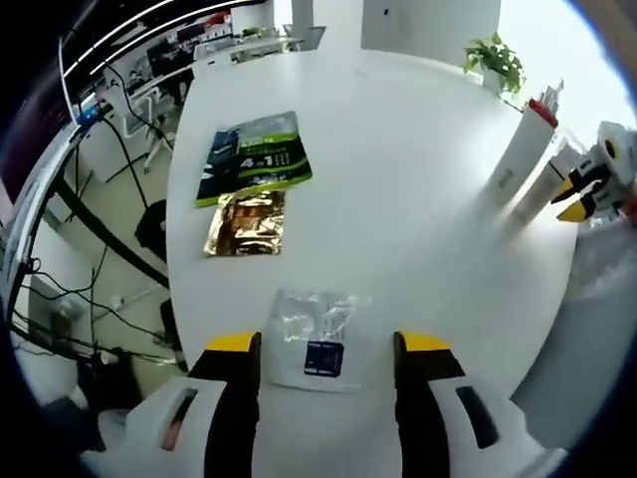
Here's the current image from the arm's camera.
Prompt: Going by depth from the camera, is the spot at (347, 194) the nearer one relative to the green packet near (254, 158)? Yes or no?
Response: yes

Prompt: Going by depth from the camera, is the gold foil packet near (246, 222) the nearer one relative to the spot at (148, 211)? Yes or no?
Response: yes

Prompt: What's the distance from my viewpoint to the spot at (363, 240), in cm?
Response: The spot at (363, 240) sits about 15.7 cm away.

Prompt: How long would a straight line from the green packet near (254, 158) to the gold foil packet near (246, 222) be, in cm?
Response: Just about 8.4 cm.

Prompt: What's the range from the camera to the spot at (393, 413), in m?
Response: The spot at (393, 413) sits about 0.093 m away.

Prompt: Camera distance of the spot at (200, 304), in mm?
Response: I'd estimate 131 mm.

